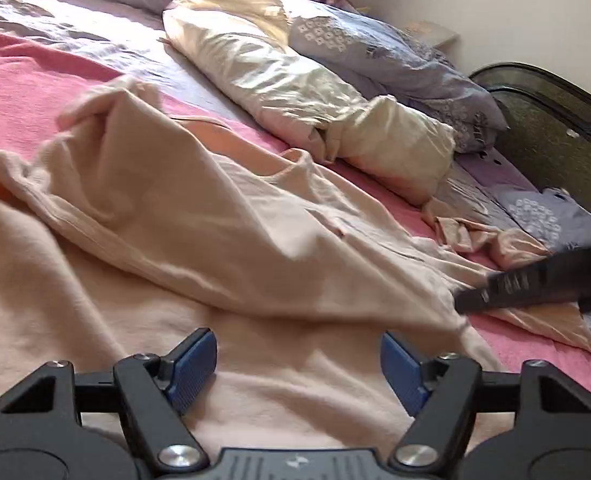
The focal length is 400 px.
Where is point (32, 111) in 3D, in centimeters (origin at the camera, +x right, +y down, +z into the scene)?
(-19.2, -9.4, 23.8)

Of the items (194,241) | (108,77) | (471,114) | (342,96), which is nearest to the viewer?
(194,241)

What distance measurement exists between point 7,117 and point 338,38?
3.017 ft

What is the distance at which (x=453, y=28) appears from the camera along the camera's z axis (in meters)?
1.761

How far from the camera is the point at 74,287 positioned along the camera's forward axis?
0.134 meters

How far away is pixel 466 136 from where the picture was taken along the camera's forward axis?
1195 millimetres

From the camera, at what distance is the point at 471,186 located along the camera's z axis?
1.040 meters

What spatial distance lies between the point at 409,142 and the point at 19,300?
1.761ft

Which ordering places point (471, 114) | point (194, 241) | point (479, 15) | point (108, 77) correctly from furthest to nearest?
point (479, 15) → point (471, 114) → point (108, 77) → point (194, 241)

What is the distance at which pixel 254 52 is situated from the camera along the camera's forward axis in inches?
21.64

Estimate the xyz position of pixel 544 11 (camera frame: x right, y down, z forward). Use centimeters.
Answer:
(109.9, -102.1, 131.8)

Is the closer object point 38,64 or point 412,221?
point 38,64

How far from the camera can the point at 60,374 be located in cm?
8.1

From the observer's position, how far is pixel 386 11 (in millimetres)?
2184

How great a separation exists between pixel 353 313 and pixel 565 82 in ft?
5.076

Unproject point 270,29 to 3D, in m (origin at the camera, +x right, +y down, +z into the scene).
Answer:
(-0.057, -0.471, 0.814)

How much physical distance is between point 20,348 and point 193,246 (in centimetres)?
9.6

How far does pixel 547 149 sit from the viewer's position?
4.081 feet

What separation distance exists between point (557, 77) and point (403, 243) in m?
1.405

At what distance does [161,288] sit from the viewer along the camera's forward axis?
0.549 ft

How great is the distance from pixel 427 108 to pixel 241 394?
3.844ft

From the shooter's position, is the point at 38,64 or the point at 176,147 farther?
the point at 38,64
